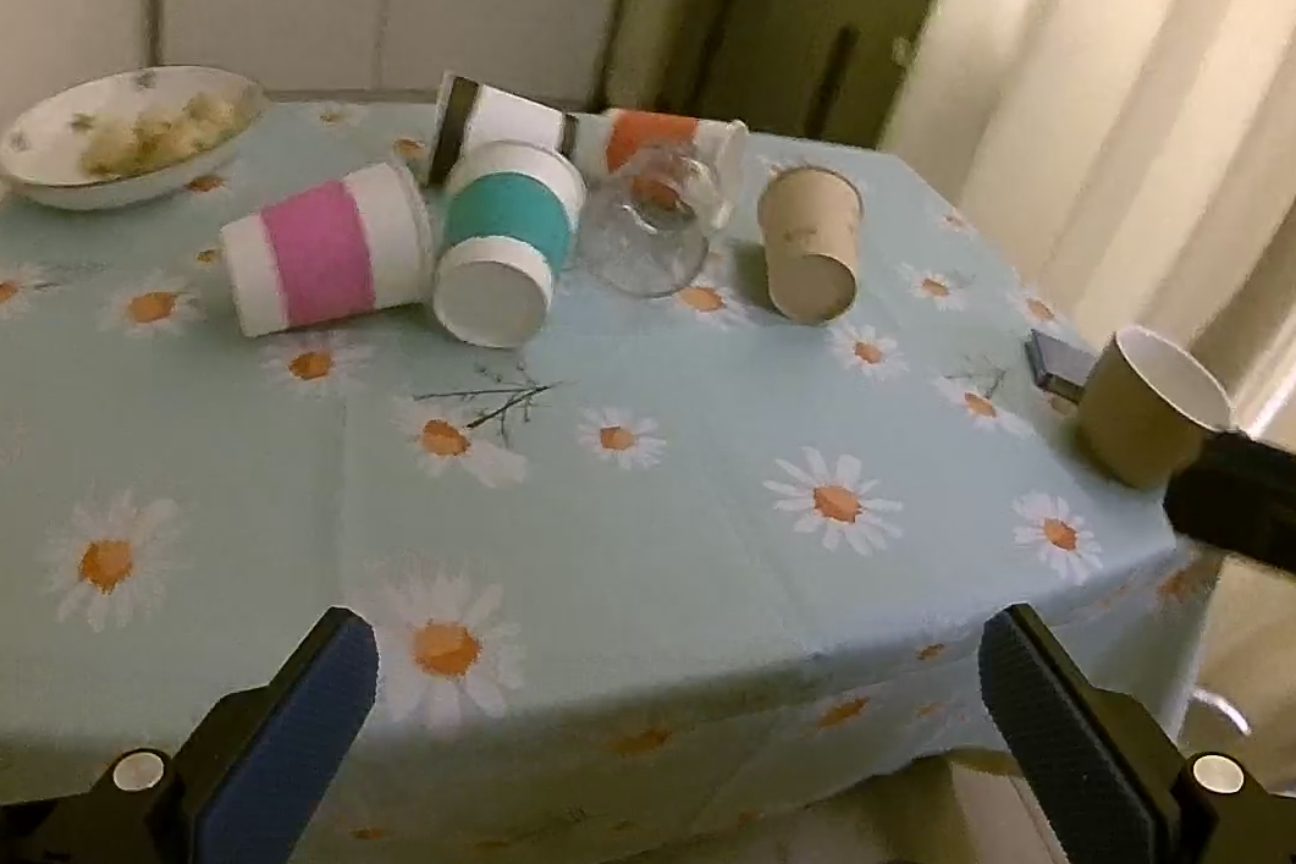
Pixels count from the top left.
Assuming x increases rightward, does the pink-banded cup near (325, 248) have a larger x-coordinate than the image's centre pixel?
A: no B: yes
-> A
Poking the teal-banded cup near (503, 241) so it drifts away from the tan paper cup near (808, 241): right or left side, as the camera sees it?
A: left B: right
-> B
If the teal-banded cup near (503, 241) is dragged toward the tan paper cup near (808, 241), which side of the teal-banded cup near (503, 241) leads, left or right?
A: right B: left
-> A
